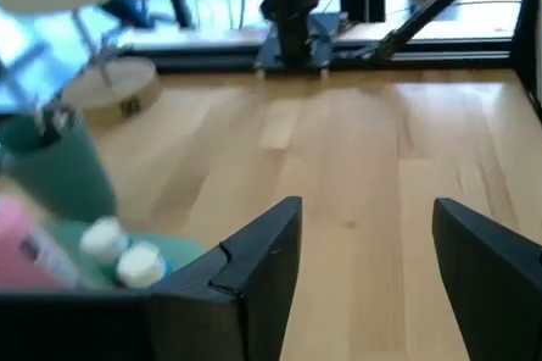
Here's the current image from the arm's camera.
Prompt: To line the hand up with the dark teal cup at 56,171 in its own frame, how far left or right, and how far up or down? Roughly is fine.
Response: 27 cm left; 9 cm down

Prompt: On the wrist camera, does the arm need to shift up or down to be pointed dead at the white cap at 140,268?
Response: down

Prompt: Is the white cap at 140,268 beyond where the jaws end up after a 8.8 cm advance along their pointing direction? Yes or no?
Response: yes

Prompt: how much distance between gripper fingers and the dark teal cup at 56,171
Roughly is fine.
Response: about 37 cm

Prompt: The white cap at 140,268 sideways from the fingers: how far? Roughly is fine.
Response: 14 cm left

